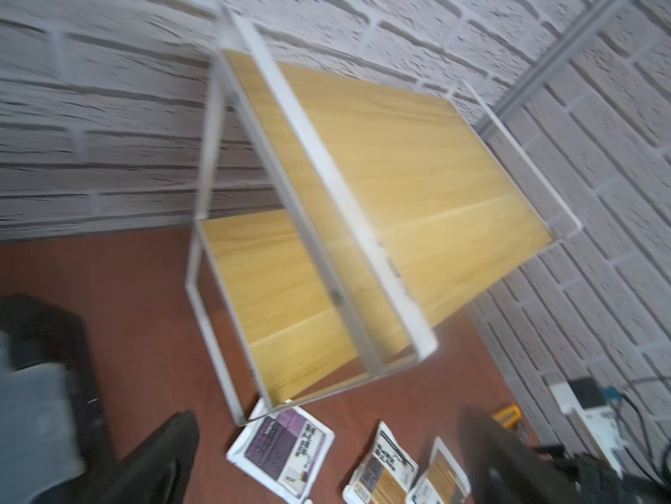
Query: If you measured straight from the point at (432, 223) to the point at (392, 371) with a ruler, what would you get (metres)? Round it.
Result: ~0.11 m.
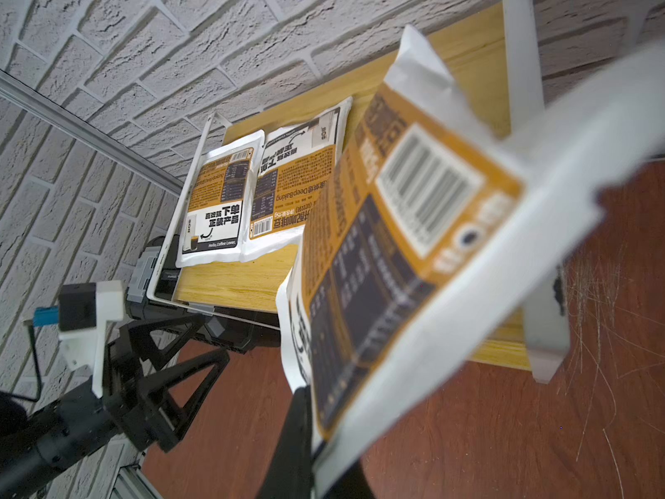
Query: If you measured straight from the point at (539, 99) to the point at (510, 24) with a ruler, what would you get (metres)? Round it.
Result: ~0.05 m.
